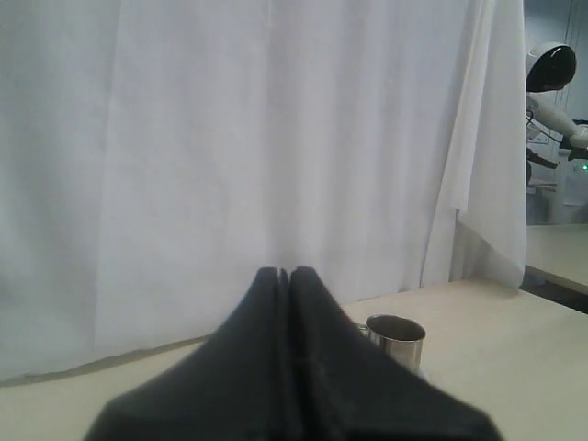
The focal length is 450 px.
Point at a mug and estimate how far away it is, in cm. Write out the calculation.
Pixel: (399, 335)
Opposite edges: (371, 316), (421, 352)
Span in pixels = sqrt((421 - 371)**2 + (352 - 316)**2) = 62 px
True span ~ 8.6 cm
Distance from the camera = focal length * true span / span in pixels = 450 * 8.6 / 62 = 62.4 cm
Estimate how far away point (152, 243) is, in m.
0.658
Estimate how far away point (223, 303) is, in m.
0.750
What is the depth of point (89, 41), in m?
0.571
